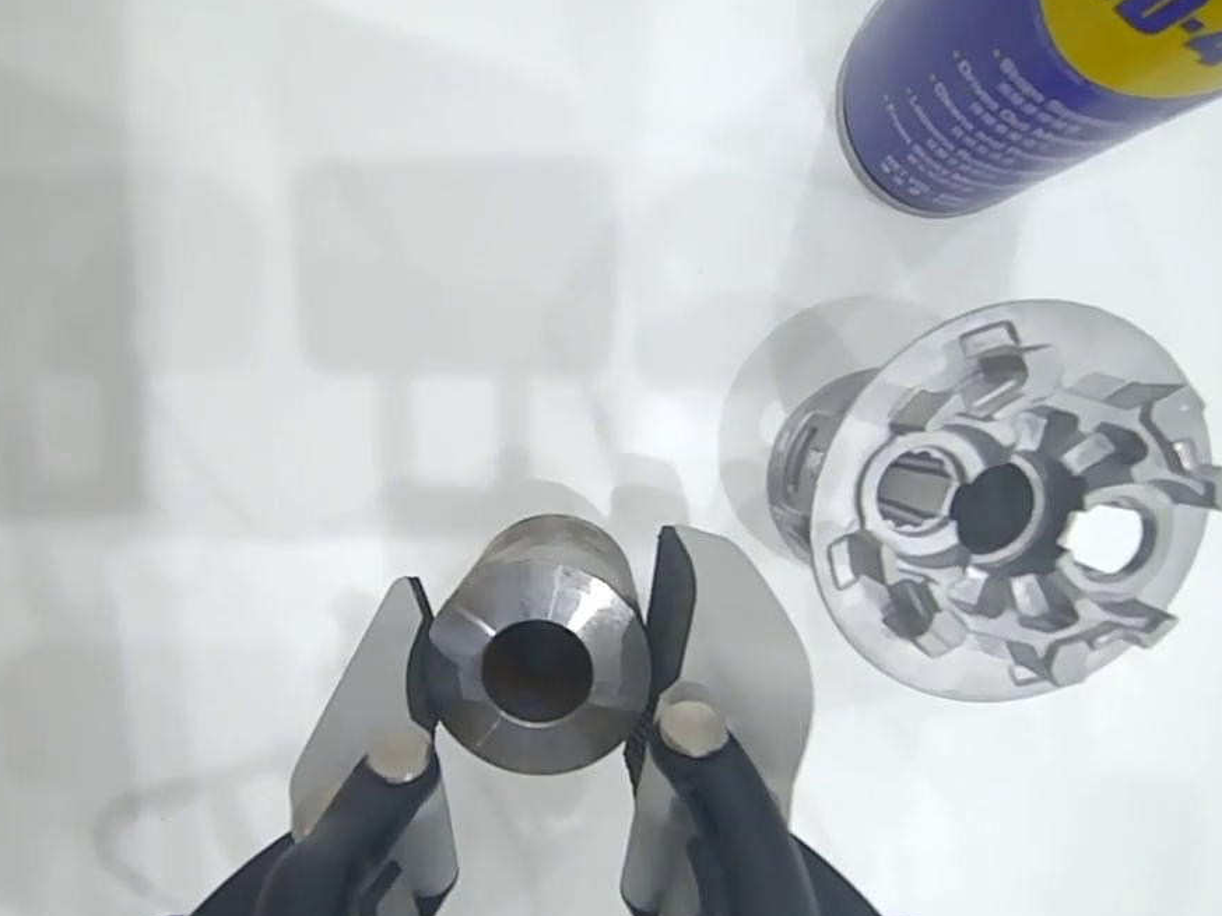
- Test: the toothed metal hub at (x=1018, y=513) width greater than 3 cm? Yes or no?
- Yes
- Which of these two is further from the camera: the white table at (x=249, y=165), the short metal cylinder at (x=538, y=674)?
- The white table
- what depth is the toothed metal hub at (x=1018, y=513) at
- About 10.1 cm
